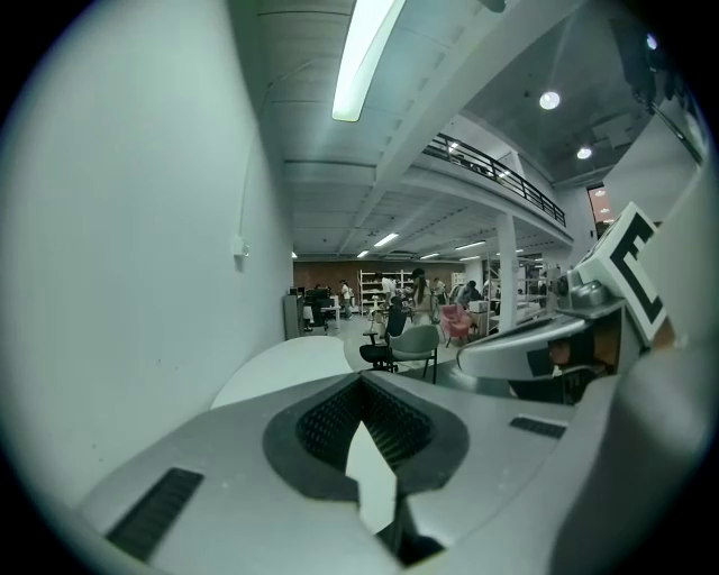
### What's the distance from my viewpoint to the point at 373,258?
The camera is 5.45 metres from the point at 373,258.

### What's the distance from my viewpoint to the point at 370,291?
The camera is 5.12 metres from the point at 370,291.

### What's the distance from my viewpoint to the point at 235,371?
The camera is 0.63 metres from the point at 235,371.

